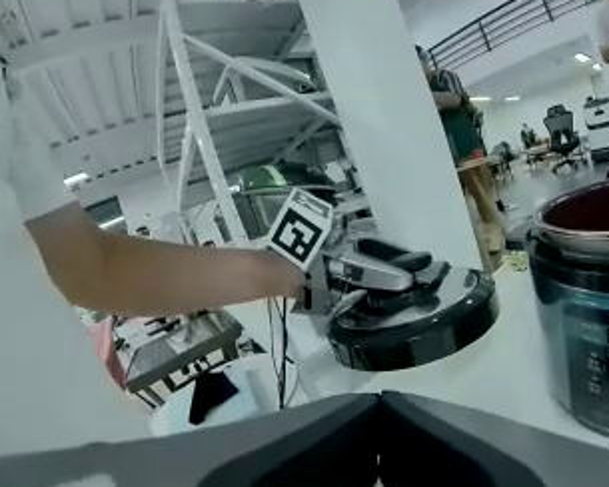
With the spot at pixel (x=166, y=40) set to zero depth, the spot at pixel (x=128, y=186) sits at 428.7cm.
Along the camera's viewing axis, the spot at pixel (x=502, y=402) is 29.8cm out.
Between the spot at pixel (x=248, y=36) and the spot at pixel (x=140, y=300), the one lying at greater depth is the spot at pixel (x=248, y=36).
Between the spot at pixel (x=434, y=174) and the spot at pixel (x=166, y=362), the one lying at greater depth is the spot at pixel (x=166, y=362).
